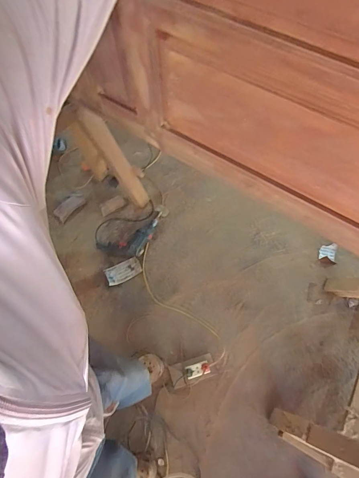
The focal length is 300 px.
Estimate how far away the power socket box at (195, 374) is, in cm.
132.1
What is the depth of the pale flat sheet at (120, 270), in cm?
155.4
